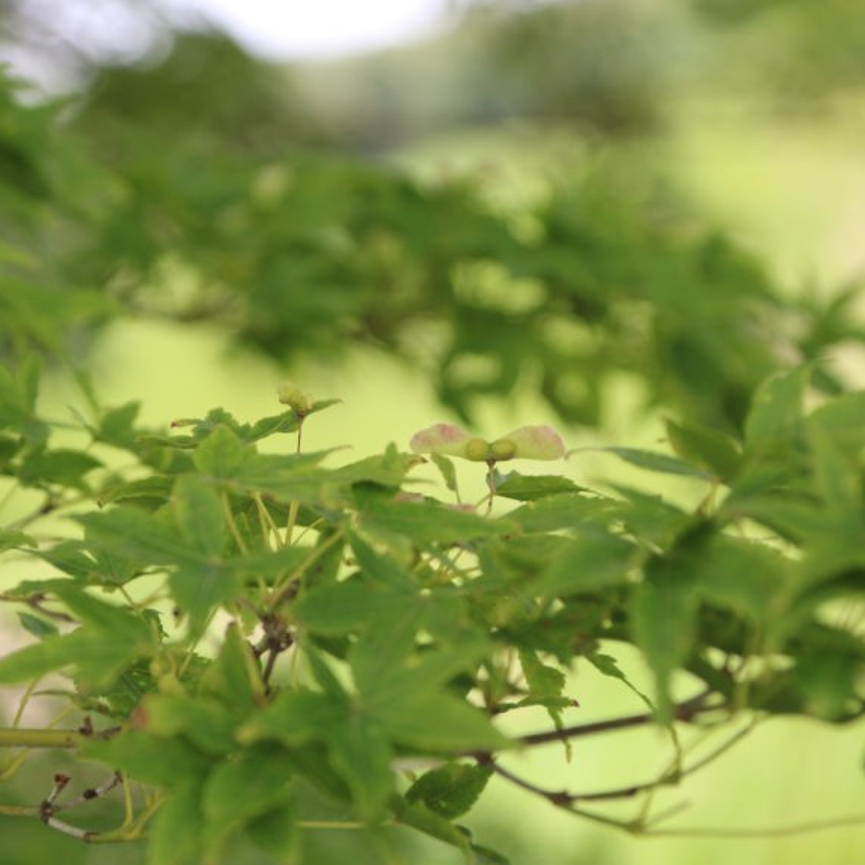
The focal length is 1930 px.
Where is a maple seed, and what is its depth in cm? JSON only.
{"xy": [492, 449], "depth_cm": 41.6}
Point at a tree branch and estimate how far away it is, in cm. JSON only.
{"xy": [624, 722], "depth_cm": 41.2}
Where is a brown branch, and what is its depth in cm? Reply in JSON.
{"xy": [17, 600], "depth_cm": 43.7}
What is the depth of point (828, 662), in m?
0.374
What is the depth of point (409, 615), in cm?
38.5
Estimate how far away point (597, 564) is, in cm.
36.9
